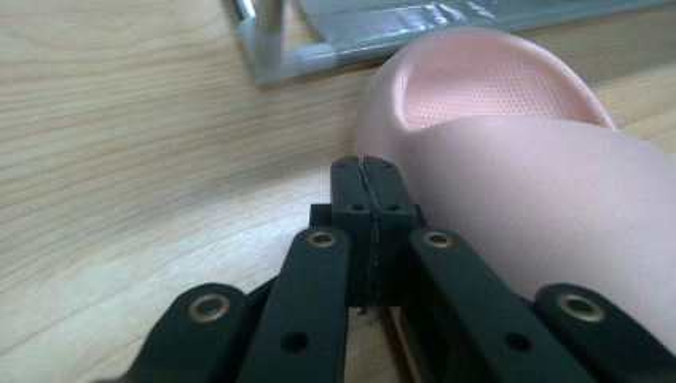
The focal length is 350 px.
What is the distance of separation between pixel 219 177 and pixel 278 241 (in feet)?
0.102

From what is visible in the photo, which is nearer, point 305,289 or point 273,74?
point 305,289

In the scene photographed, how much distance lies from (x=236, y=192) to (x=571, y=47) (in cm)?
20.3

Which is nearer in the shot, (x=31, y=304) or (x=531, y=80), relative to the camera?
(x=31, y=304)

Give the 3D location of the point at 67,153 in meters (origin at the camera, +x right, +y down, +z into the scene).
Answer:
(-0.091, -0.013, 0.115)

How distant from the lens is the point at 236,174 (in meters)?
0.125

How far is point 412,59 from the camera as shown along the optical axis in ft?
0.386

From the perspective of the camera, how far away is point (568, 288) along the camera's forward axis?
6.3cm

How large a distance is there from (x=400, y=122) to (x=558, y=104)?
0.209 feet

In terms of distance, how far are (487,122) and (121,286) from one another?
11.8cm

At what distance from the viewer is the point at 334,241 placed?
7.6 cm

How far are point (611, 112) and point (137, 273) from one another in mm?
231

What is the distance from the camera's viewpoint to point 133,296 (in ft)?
0.340

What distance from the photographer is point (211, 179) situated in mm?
122

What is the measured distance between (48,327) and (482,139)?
0.132 meters

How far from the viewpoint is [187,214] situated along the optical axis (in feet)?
0.381

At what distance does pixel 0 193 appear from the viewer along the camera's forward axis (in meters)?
0.106

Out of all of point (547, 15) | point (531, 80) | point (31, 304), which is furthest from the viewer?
point (547, 15)

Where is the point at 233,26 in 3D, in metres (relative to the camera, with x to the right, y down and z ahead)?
(-0.045, -0.071, 0.149)

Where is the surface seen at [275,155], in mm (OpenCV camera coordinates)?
(-24, -14, 131)

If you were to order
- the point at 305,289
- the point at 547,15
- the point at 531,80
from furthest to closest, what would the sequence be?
the point at 547,15
the point at 531,80
the point at 305,289

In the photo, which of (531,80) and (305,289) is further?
(531,80)

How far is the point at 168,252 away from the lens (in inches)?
4.34
